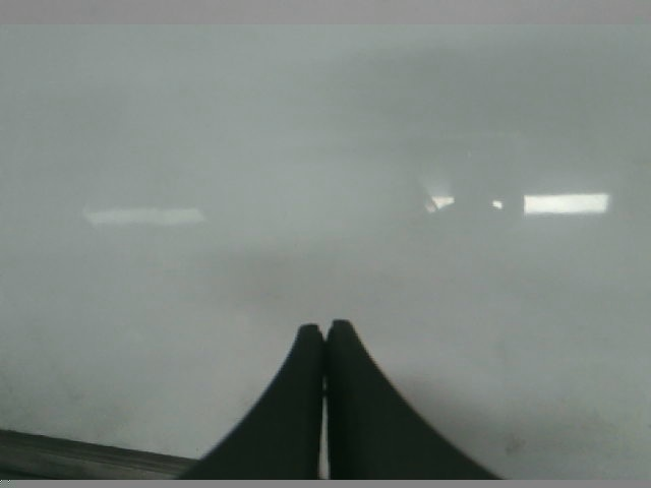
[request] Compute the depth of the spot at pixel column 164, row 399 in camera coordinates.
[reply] Approximately 9.3 in.
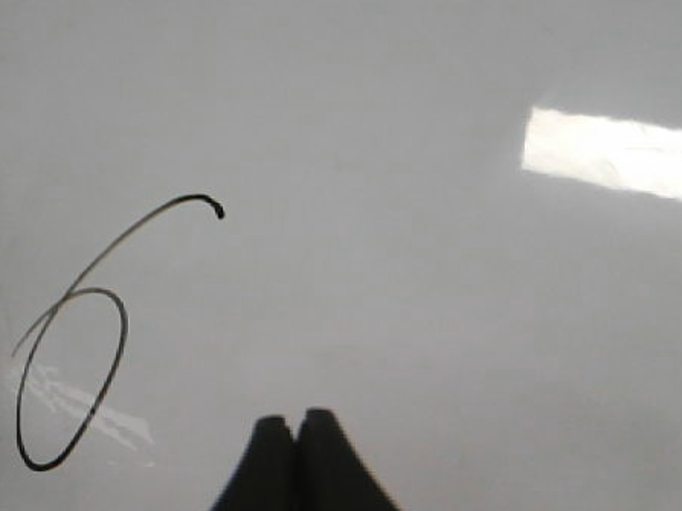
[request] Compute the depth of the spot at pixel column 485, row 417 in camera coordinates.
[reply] Approximately 9.9 in.
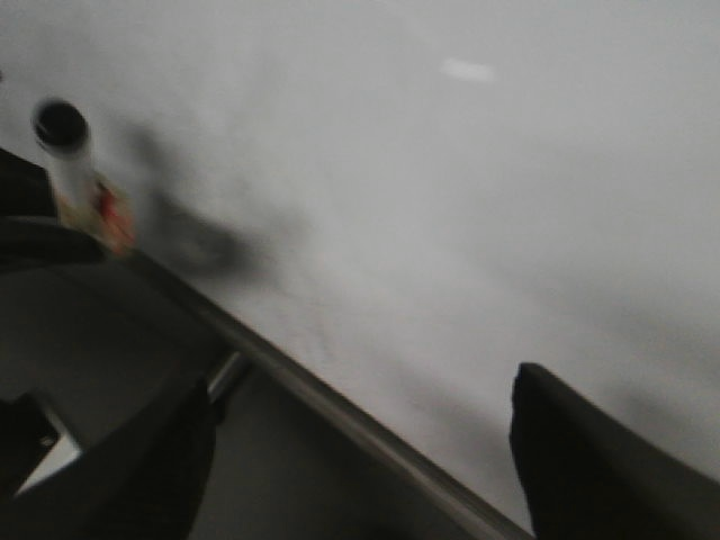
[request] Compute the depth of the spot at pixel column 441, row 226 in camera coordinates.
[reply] Approximately 8.1 in.
